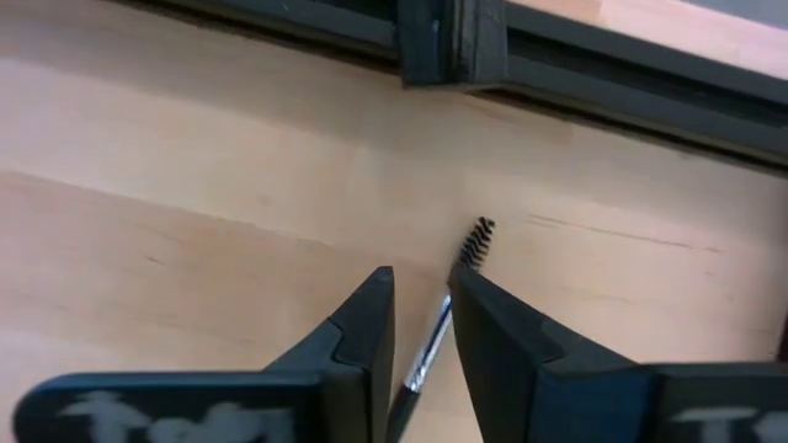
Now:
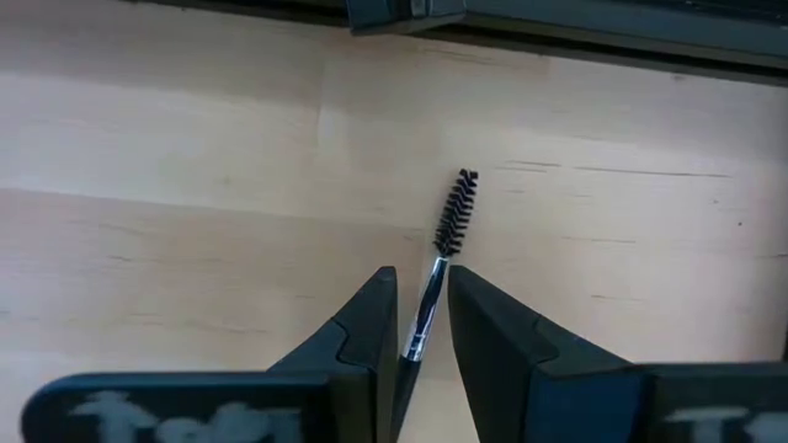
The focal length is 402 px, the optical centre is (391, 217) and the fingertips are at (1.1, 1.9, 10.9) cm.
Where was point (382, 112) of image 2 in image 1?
[413, 155]
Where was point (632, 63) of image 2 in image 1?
[643, 139]
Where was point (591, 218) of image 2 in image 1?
[593, 274]
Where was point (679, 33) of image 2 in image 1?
[688, 121]
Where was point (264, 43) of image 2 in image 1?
[315, 80]
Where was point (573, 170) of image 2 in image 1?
[580, 229]
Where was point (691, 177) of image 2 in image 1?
[688, 249]
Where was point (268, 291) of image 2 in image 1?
[283, 307]
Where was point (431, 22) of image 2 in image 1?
[475, 86]
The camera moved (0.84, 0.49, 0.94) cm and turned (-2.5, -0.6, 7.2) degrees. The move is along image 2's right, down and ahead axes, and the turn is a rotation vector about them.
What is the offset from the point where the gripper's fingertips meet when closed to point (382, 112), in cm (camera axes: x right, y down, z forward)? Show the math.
In image 1: (413, 155)
Lens distortion: small
With the camera's turn undone = (413, 155) rotated by (2.5, 0.6, -7.2) degrees = (408, 134)
Shift in x = 408 - 382 = 26 px
Pixels from centre = 408 - 391 = 17 px
Depth = (focal length * move right - pixels from centre * move ahead) / shift = (402 * 0.84 - 17 * 0.94) / 26 = (337.68 - 15.98) / 26 = 321.7 / 26 = 12.4 cm
Right of the camera = (x - centre x) * depth / focal length = (382 - 391) * 12.4 / 402 = -0.3 cm
Down from the camera = (y - centre y) * depth / focal length = (112 - 217) * 12.4 / 402 = -3.2 cm
From the fingertips = (right, down, depth) - fingertips = (-0.3, -3.2, 12.4) - (1.1, 1.9, 10.9) = (-1.4, -5.1, 1.5) cm
If I closed now, would that point be between the fingertips? no
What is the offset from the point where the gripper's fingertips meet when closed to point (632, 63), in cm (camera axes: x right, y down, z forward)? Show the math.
In image 1: (643, 139)
Lens distortion: small
With the camera's turn undone = (643, 139) rotated by (2.5, 0.6, -7.2) degrees = (639, 88)
Shift in y = 88 - 63 = 25 px
Pixels from centre = 88 - 217 = -129 px
Depth = (focal length * move down - pixels from centre * move ahead) / shift = (402 * 0.49 - (-129) * 0.94) / 25 = (196.98 - (-121.26)) / 25 = 318.24 / 25 = 12.7 cm
Right of the camera = (x - centre x) * depth / focal length = (632 - 391) * 12.7 / 402 = 7.6 cm
Down from the camera = (y - centre y) * depth / focal length = (63 - 217) * 12.7 / 402 = -4.9 cm
From the fingertips = (right, down, depth) - fingertips = (7.6, -4.9, 12.7) - (1.1, 1.9, 10.9) = (6.5, -6.8, 1.8) cm
If I closed now, would that point be between the fingertips? no
